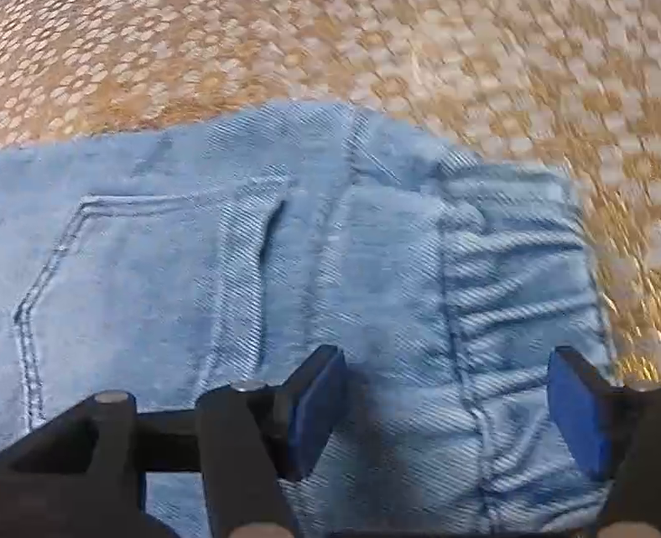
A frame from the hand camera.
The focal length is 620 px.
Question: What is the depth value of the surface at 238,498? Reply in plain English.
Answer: Looks like 7.0 cm.

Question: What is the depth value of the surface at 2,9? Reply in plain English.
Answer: Looks like 42.6 cm.

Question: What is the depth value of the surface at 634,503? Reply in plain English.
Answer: Looks like 6.1 cm.

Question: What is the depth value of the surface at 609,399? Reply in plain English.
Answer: Looks like 9.5 cm.

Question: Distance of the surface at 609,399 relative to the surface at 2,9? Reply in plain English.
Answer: Looks like 50.8 cm.

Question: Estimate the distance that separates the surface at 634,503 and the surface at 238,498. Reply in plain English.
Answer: The distance is about 4.5 cm.

